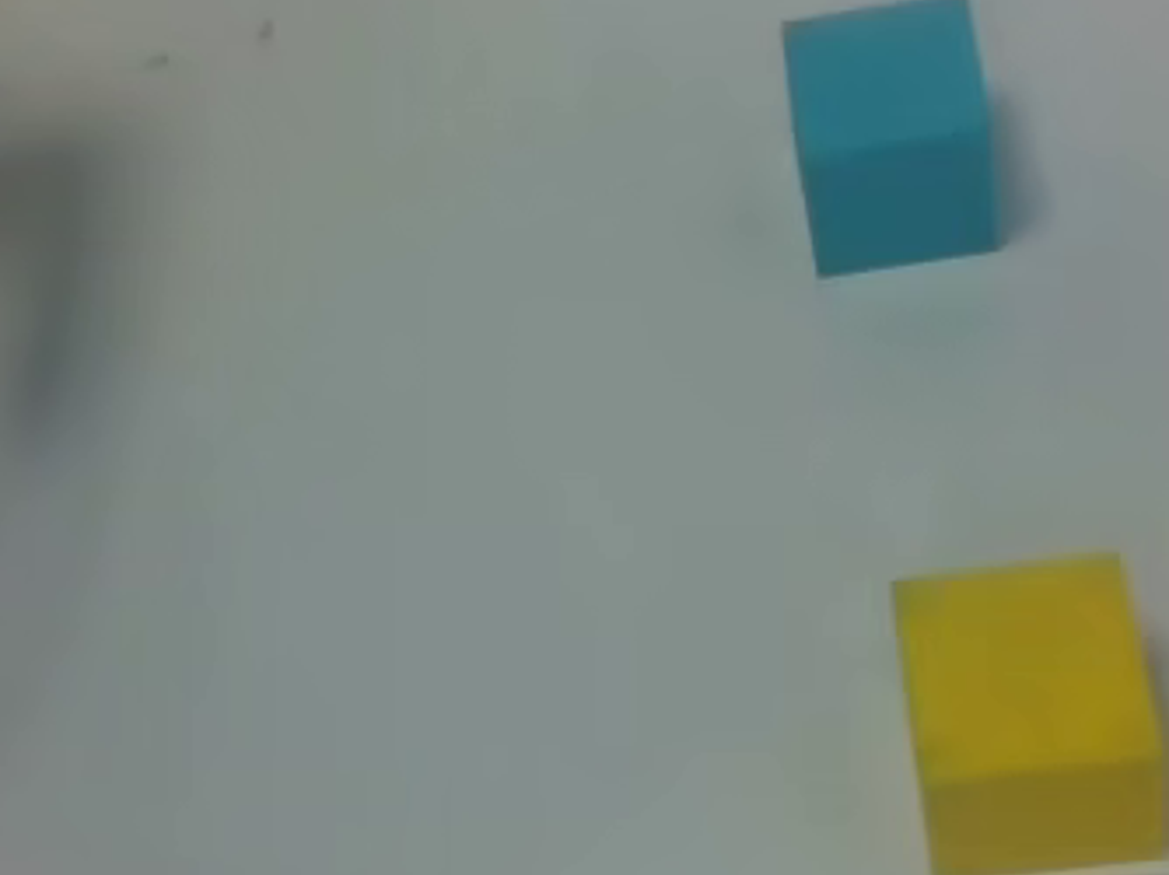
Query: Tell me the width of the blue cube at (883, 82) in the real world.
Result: ~3.8 cm.
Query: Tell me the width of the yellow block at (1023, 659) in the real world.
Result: ~3.9 cm.
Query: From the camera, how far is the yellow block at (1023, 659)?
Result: ~36.0 cm.
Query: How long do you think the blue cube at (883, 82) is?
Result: ~5.4 cm.
